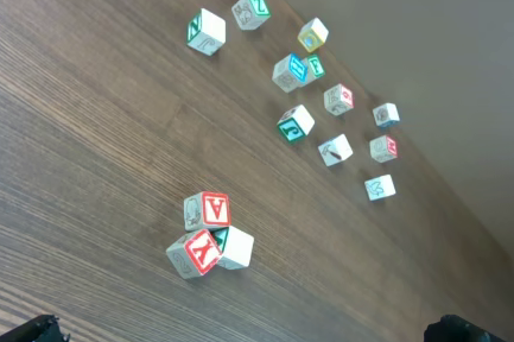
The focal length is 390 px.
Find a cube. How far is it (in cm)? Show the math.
Position in the image: (207, 27)
Edges: (189, 23), (224, 41)
Span in the image = √((224 - 189)² + (41 - 23)²) = 39 px
True span ≈ 4.1 cm
Distance = focal length × true span / span in the image = 390 × 4.1 / 39 = 41.0 cm
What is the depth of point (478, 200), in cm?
79.6
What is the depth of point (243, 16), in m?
0.464
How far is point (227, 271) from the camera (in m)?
0.368
